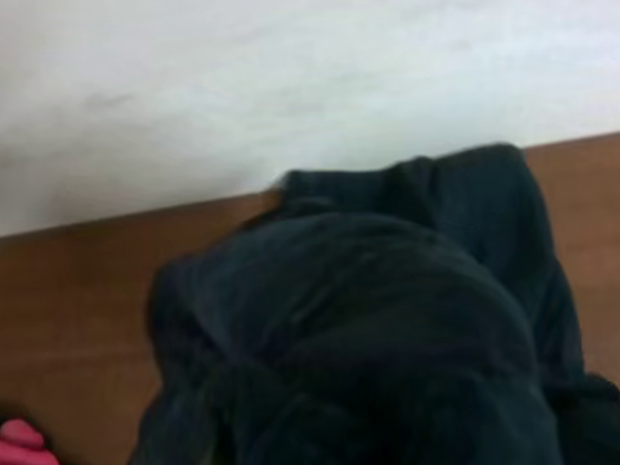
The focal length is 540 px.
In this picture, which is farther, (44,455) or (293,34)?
(44,455)

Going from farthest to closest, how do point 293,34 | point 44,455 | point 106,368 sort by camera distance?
point 106,368 > point 44,455 > point 293,34

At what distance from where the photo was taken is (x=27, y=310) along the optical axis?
0.529 meters

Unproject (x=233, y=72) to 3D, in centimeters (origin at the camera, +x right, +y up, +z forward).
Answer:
(-5.8, 12.0, 41.0)

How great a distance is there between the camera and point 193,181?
532mm

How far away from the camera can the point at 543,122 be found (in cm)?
52.9

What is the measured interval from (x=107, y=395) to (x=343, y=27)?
0.375 m

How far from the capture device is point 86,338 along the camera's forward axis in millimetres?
510

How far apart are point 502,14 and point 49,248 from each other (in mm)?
475

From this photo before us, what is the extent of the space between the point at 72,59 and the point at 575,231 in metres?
0.451

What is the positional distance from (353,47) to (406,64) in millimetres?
50

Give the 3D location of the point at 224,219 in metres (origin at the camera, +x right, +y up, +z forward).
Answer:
(-0.088, 0.013, 0.556)

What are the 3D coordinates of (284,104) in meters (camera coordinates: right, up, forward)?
(-0.022, 0.105, 0.452)

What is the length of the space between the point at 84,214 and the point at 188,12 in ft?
0.942

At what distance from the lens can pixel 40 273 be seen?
54.6cm

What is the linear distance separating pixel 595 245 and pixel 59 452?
52.0 centimetres

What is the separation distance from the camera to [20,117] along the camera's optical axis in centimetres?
41.7

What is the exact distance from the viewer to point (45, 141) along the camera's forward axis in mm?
448

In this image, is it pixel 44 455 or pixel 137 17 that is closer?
pixel 137 17

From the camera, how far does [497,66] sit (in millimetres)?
447

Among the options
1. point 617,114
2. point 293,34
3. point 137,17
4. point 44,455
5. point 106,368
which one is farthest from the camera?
point 617,114

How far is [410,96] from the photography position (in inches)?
18.30
